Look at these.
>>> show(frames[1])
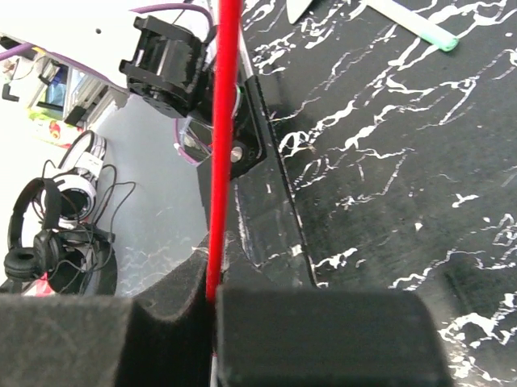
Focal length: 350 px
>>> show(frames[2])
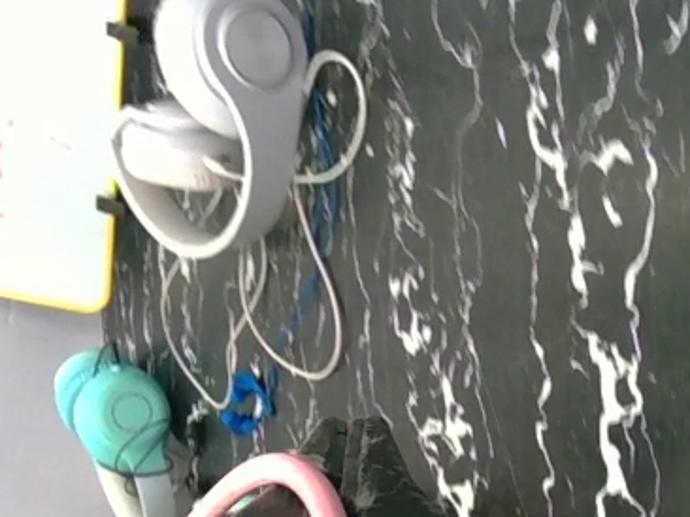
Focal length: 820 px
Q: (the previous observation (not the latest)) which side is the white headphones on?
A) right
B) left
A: B
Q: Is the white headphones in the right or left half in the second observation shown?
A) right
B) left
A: B
